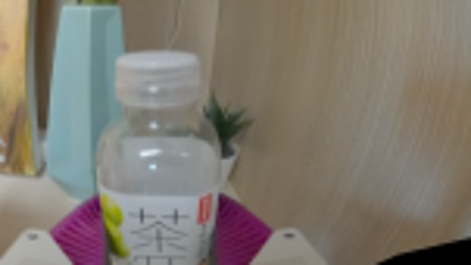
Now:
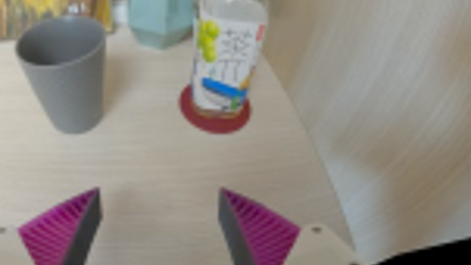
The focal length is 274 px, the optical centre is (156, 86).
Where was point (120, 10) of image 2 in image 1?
[46, 147]
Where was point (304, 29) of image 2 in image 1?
[302, 176]
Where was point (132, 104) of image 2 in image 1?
out of view
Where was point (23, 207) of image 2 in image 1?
out of view
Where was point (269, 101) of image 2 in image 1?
out of view
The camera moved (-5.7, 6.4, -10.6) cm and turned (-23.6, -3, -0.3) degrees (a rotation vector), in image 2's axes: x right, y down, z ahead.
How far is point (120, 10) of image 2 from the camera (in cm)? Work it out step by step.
Match in image 1: (46, 147)
Lens distortion: too large to triangulate
Depth by eye ≈ 44.8 cm
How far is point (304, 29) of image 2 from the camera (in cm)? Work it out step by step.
Match in image 1: (302, 176)
Lens distortion: too large to triangulate
Depth by eye ≈ 29.9 cm
